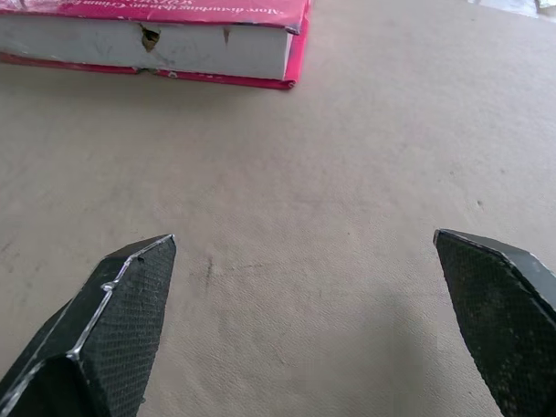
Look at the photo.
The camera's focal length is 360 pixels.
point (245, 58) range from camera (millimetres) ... 166
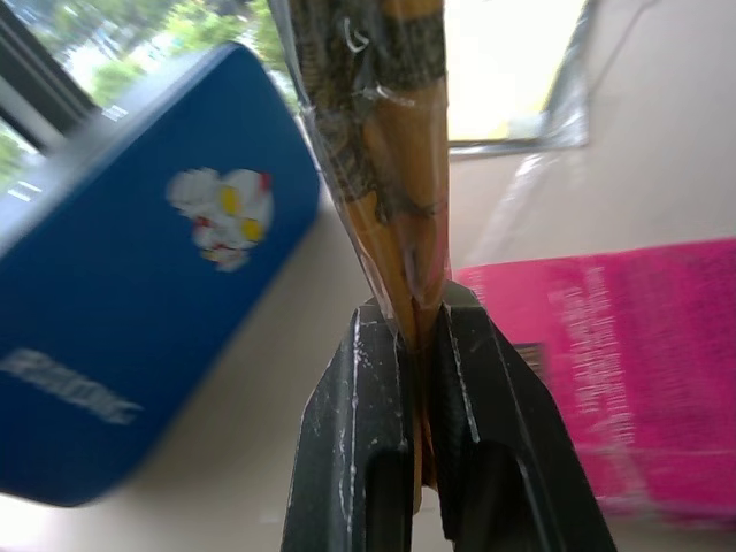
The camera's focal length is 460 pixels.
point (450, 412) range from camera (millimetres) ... 61
